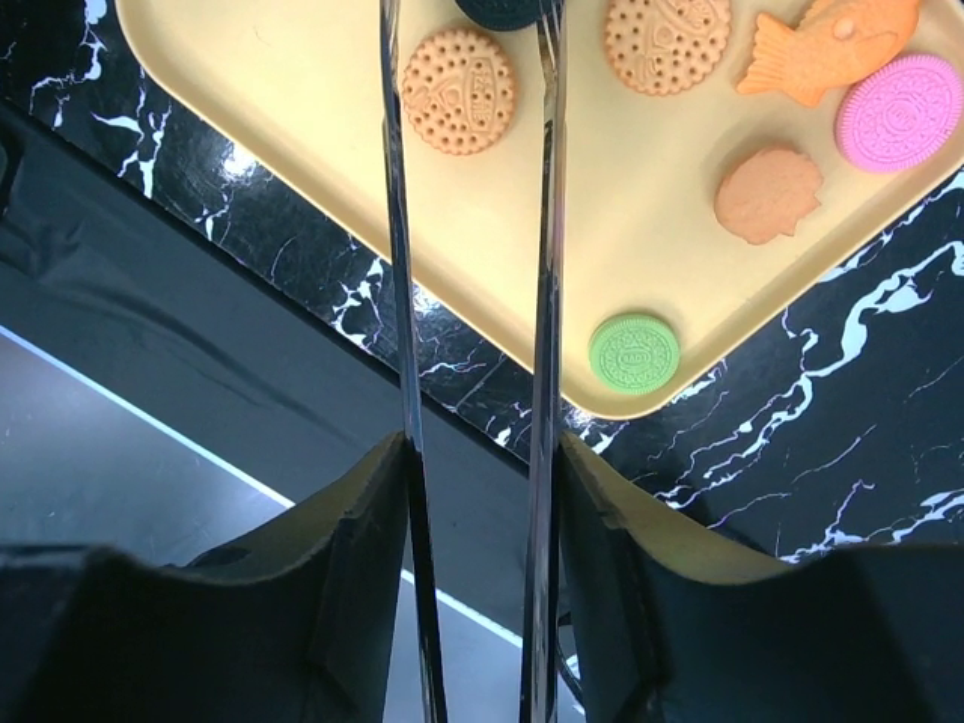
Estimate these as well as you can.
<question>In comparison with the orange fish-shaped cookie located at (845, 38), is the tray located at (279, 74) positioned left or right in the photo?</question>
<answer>Left</answer>
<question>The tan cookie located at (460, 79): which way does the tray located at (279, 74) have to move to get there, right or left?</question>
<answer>Right</answer>
